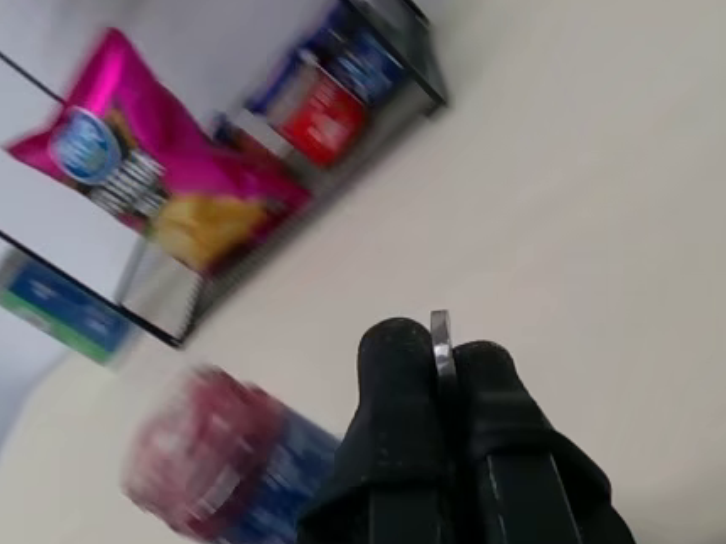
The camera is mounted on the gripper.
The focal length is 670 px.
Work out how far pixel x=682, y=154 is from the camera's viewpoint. 247 mm
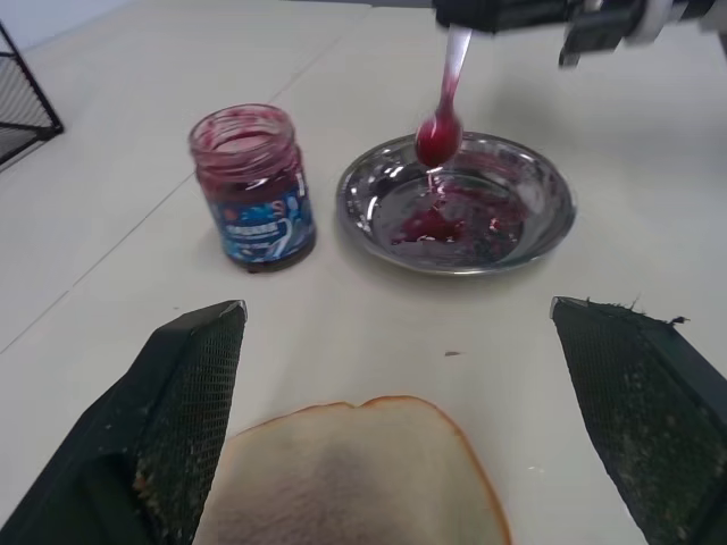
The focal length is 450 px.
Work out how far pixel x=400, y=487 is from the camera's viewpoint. 164 mm
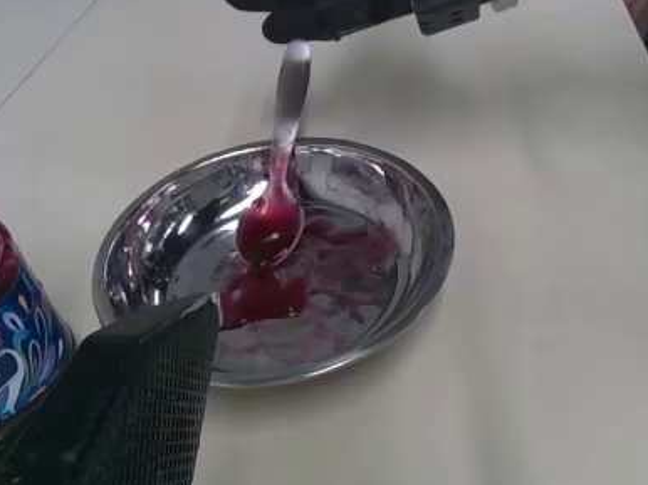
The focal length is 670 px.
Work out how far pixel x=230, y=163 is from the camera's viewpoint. 302 mm
